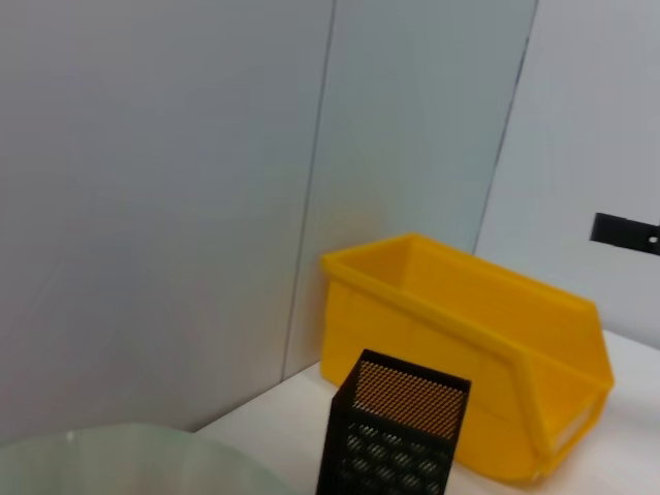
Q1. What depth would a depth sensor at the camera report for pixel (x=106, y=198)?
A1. Approx. 345 mm.

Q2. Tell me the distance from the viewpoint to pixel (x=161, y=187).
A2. Approx. 372 mm.

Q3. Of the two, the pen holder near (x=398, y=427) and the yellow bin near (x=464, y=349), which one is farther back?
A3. The yellow bin.

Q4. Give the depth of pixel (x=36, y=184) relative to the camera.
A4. Approx. 309 mm.

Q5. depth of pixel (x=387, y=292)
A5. Approx. 491 mm.

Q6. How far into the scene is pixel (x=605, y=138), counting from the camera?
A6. Approx. 738 mm.

